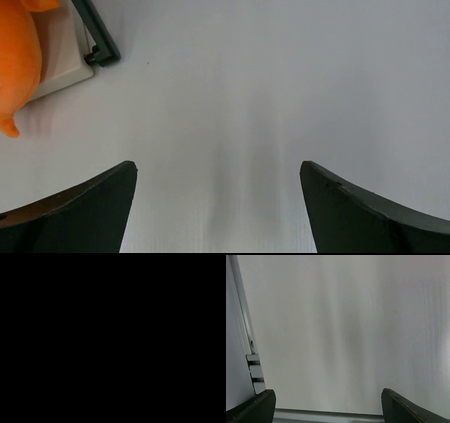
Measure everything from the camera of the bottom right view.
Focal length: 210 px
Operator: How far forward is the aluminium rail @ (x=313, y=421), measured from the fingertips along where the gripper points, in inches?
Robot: 2
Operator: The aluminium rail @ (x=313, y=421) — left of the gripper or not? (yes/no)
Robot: Yes
